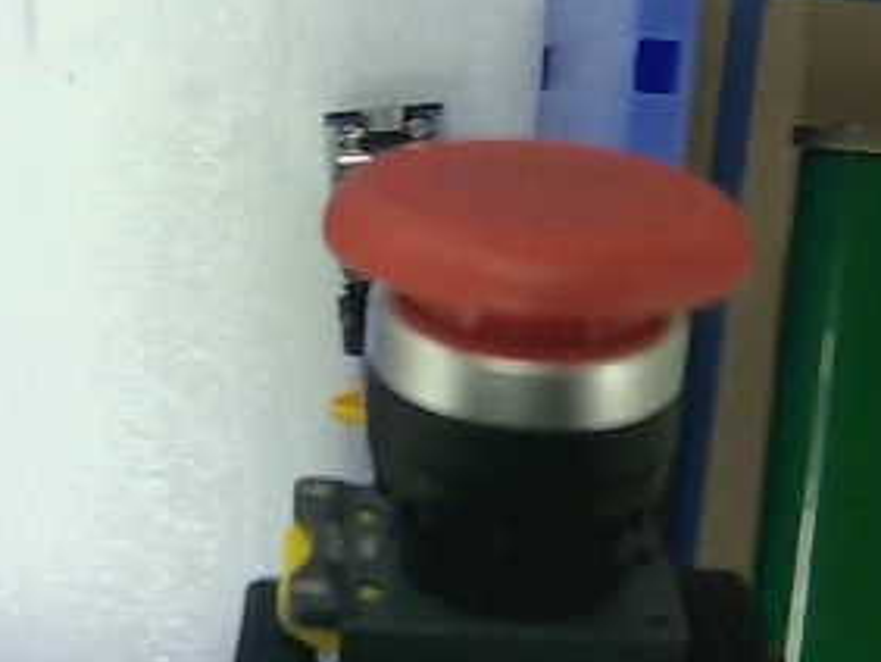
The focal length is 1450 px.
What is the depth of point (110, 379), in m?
0.379
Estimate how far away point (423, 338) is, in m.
0.132
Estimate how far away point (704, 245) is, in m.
0.132
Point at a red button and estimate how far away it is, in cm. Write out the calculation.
Position in the image: (517, 248)
Opposite edges: (332, 249), (751, 249)
Size in the image = 751 − 332 = 419 px
Physical size ≈ 3.9 cm
Distance = focal length × physical size ÷ size in the image = 1450 × 3.9 ÷ 419 = 13.5 cm
